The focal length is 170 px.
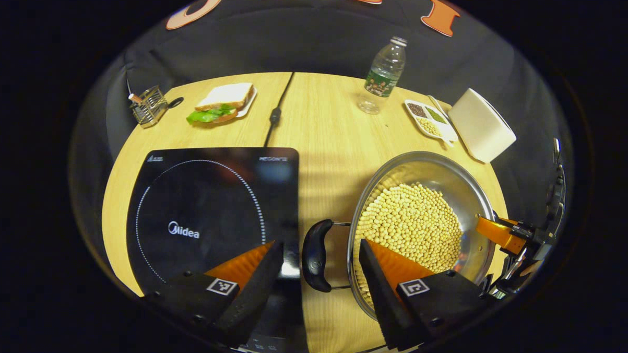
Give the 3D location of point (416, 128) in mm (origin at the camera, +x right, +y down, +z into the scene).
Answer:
(207, -111, 279)

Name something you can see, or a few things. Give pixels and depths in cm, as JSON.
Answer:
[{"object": "table", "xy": [324, 141], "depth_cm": 23.0}, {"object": "induction cooktop", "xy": [209, 203], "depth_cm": 16.3}]

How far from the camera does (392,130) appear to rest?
26.2 centimetres

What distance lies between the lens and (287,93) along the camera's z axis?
29.4cm

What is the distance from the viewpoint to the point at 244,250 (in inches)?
5.67

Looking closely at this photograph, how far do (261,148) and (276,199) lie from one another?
83 mm

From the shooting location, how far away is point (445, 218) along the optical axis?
0.188m

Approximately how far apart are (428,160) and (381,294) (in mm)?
186

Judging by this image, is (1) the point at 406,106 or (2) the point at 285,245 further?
(1) the point at 406,106

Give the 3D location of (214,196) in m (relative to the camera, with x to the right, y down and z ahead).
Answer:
(-0.115, 0.027, 0.168)

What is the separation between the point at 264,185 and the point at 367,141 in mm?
163

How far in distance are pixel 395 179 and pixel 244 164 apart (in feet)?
0.629

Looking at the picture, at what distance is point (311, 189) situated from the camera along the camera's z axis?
18.8 centimetres

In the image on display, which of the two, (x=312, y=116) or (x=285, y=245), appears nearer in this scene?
(x=285, y=245)

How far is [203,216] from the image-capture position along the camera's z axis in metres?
0.154

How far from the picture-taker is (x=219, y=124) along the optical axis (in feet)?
0.761

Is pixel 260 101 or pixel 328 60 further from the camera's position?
pixel 328 60

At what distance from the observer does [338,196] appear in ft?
0.616
